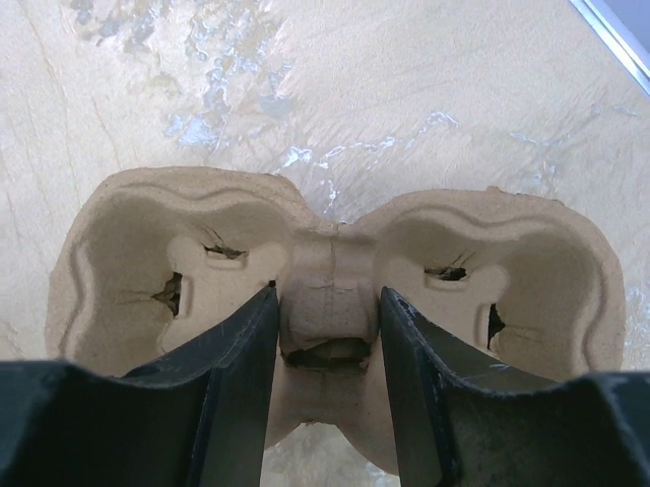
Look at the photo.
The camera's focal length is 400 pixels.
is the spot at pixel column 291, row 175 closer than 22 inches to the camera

yes

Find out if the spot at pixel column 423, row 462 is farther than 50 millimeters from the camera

yes

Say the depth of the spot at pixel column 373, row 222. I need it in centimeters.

The camera is 14.4 centimeters from the spot at pixel column 373, row 222.

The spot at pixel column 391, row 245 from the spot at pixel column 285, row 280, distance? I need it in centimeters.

approx 4.4 centimeters

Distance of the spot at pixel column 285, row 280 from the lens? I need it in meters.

0.144 meters or so.

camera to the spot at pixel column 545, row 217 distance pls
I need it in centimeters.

About 14.5 centimeters from the camera.

